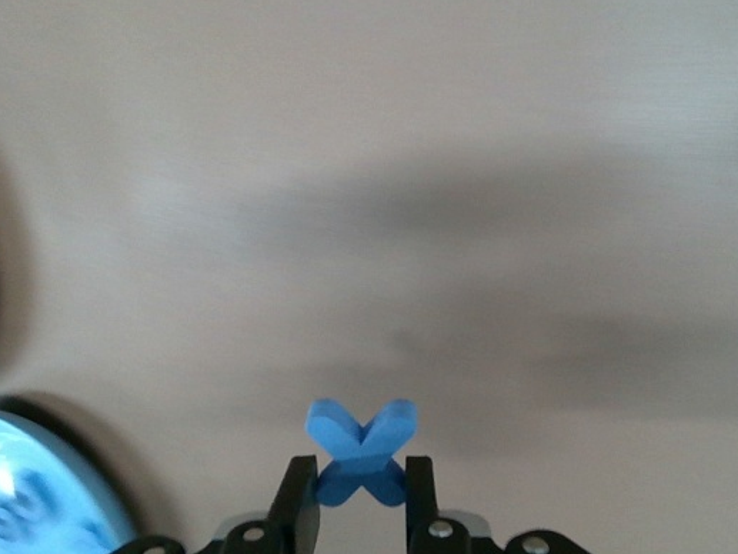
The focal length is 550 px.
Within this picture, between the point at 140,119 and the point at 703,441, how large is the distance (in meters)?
0.28

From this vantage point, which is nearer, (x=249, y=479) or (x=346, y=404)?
(x=346, y=404)

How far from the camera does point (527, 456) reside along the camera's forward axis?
0.765 feet

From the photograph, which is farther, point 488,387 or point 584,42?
point 488,387

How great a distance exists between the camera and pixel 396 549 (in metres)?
0.27

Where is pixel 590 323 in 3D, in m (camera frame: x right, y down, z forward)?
(0.087, 0.018, 0.212)

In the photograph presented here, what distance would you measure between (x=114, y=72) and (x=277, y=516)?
0.23 metres

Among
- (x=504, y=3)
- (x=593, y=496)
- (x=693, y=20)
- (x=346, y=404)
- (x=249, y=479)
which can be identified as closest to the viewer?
(x=693, y=20)

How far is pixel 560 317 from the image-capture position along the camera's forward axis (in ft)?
0.71

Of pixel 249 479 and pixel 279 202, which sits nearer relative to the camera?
pixel 279 202

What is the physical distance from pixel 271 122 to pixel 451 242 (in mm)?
96

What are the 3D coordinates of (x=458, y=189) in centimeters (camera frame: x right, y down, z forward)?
(3.6, -3.5, 22.1)

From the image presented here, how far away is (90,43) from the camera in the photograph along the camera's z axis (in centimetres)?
27.3

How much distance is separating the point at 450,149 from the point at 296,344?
0.381 feet

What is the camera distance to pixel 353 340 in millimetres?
253

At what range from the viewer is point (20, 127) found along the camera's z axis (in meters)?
0.30

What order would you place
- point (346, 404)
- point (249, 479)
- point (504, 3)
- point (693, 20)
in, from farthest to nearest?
point (249, 479), point (346, 404), point (504, 3), point (693, 20)

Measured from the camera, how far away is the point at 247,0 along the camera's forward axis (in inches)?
9.37

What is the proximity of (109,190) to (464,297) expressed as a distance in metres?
0.19

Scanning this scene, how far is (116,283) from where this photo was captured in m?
0.30

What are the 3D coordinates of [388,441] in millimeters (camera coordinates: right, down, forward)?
(6, 45, 151)

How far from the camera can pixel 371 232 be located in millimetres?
238

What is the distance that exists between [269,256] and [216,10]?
0.11 metres
